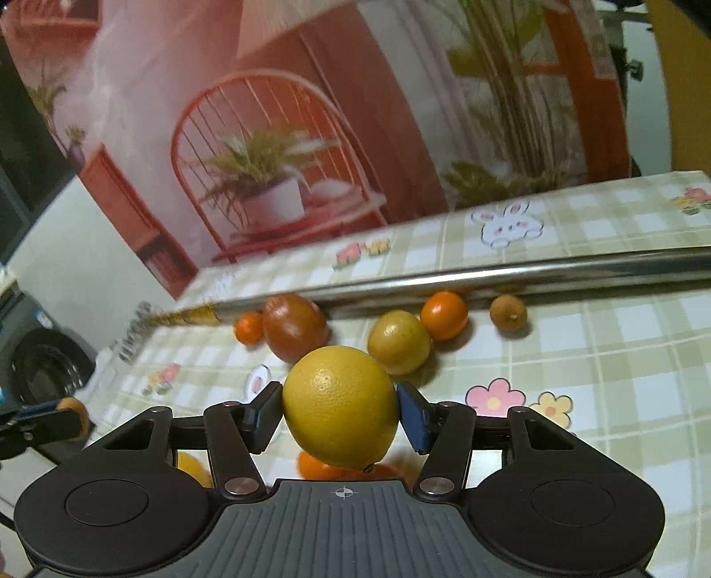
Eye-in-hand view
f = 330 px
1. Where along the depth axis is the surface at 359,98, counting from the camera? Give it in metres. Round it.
I'd say 0.46 metres.
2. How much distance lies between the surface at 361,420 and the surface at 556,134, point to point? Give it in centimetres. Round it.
Roughly 56 centimetres in a straight line.
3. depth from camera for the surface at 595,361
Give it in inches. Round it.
Depth: 7 inches.
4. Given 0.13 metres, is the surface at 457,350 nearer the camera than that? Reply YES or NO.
NO
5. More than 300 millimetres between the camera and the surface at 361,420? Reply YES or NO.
NO
